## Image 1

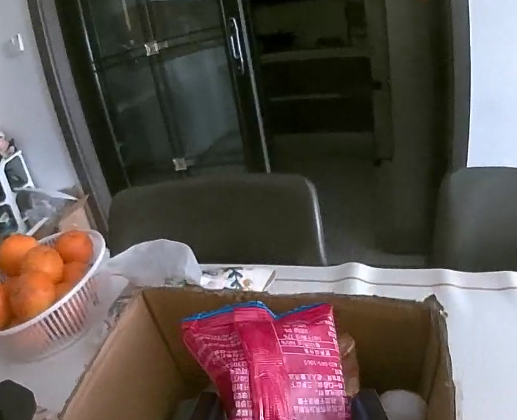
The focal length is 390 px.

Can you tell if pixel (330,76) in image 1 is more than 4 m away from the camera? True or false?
False
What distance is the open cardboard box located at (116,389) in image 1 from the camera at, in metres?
0.26 m
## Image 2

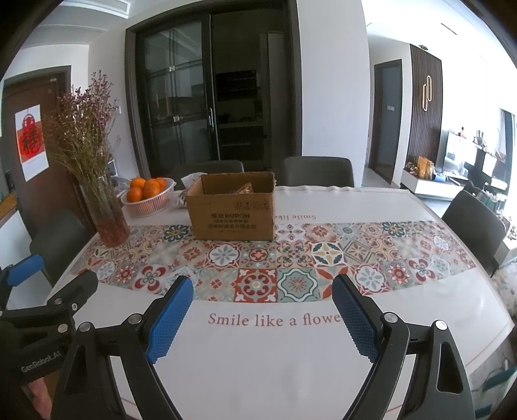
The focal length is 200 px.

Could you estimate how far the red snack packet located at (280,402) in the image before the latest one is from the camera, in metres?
0.09 m
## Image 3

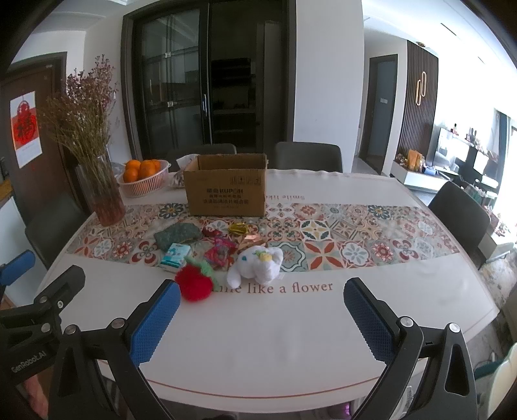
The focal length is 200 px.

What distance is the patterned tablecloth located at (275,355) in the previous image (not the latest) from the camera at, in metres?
0.29 m
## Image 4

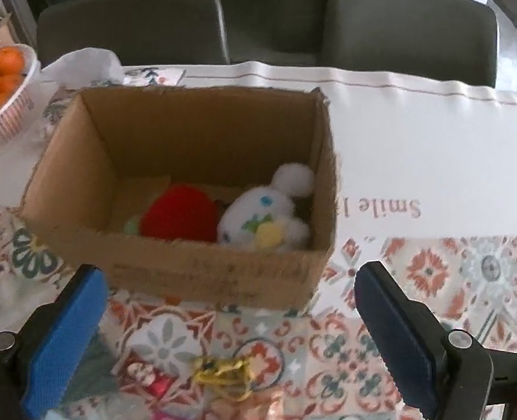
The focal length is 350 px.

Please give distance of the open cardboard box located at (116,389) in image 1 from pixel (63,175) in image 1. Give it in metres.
1.64 m
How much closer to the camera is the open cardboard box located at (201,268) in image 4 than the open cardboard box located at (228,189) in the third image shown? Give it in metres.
0.29 m
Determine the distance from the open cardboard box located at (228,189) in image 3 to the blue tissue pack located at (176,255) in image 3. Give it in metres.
0.23 m
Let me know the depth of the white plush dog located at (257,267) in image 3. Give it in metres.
0.38 m
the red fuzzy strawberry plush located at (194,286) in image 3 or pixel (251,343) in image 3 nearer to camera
Pixel (251,343) in image 3
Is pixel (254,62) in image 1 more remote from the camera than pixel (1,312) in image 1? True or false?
True
